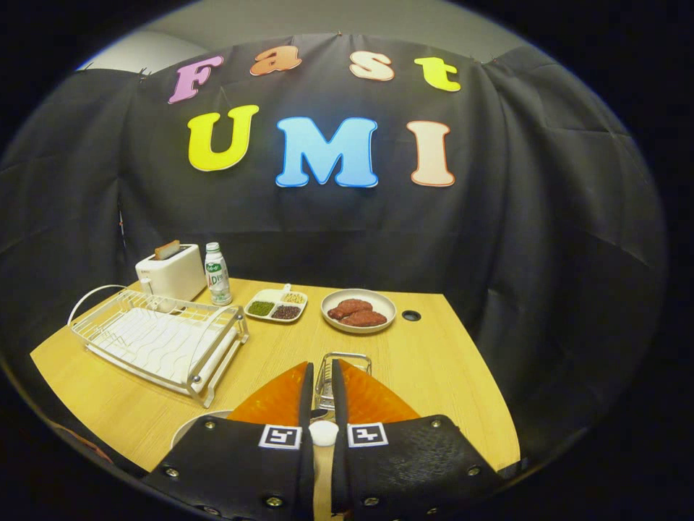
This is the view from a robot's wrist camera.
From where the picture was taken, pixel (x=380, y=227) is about 0.824 meters away.
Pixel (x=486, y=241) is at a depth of 0.802 meters.
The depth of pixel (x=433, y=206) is 0.800 meters.
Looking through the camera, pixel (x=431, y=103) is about 0.670 meters away.
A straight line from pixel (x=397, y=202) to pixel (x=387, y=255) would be 0.221 meters long.
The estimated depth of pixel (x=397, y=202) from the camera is 0.797 meters.
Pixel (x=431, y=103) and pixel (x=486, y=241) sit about 0.646 meters from each other.
